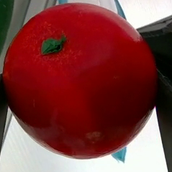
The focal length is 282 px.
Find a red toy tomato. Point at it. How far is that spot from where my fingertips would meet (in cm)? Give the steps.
Where the fingertips would meet: at (84, 82), depth: about 14.9 cm
Red toy tomato: at (80, 79), depth: about 11.3 cm
Ahead = object depth - fingertip depth = 11.3 - 14.9 = -3.6 cm
Right of the fingertips: about -0.1 cm
Down from the fingertips: about -0.6 cm
Distance = sqrt(ahead^2 + right^2 + down^2) = sqrt((-3.6)^2 + (-0.1)^2 + (-0.6)^2) = 3.7 cm
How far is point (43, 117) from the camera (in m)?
0.116
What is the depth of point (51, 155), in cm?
37.6
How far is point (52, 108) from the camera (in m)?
0.114
